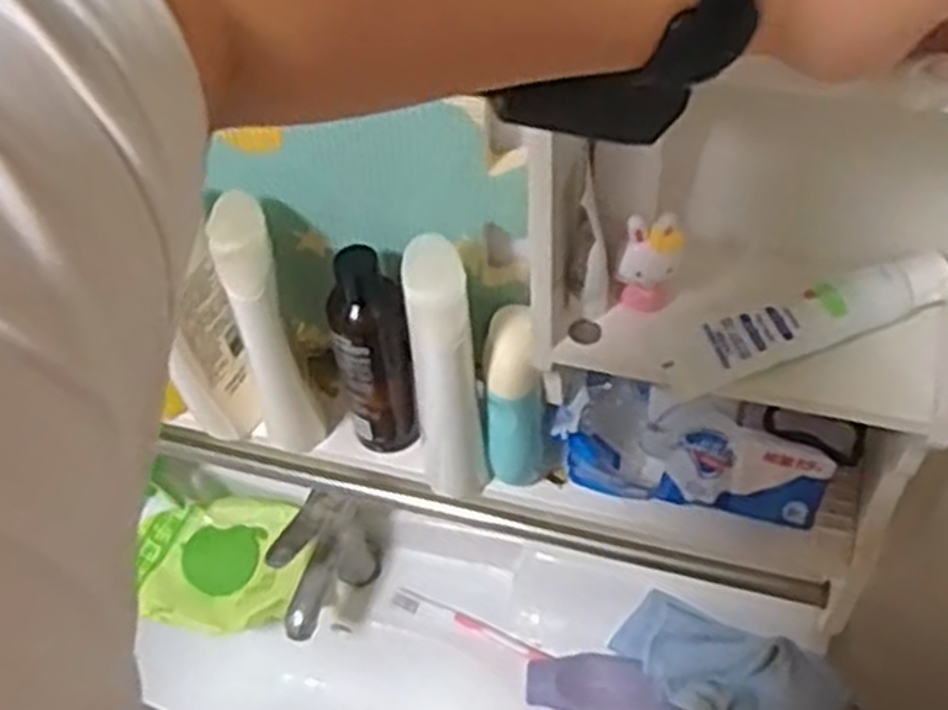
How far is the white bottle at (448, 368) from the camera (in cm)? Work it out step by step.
Endpoints: (428, 234), (460, 501)
True size: about 18.0 cm
Size in the image = sqrt((460 - 428)^2 + (501 - 234)^2) = 269 px
Focal length: about 1030 px
Depth = focal length * true size / size in the image = 1030 * 18.0 / 269 = 68.9 cm
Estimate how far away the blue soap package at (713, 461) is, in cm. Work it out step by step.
Endpoints: (552, 422), (828, 491)
True size: about 19.9 cm
Size in the image = sqrt((828 - 552)^2 + (491 - 422)^2) = 284 px
Depth = focal length * true size / size in the image = 1030 * 19.9 / 284 = 72.2 cm
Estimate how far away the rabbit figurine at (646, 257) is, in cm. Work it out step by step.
Endpoints: (661, 214), (636, 312)
True size: about 5.8 cm
Size in the image = sqrt((661 - 636)^2 + (312 - 214)^2) = 101 px
Depth = focal length * true size / size in the image = 1030 * 5.8 / 101 = 59.1 cm
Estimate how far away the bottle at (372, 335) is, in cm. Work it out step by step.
Endpoints: (355, 243), (386, 453)
True size: about 15.0 cm
Size in the image = sqrt((386 - 355)^2 + (453 - 243)^2) = 212 px
Depth = focal length * true size / size in the image = 1030 * 15.0 / 212 = 72.9 cm
